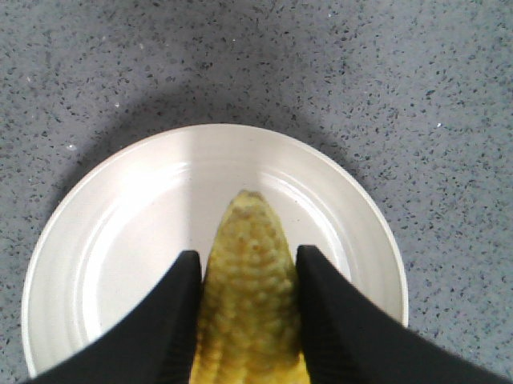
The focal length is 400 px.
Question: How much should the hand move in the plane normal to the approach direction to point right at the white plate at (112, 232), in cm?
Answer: 7.2 cm to the left and 3.9 cm down

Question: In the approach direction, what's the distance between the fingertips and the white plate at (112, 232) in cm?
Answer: 9.0 cm

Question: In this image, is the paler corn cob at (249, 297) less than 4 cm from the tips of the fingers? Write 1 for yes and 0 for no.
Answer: 1

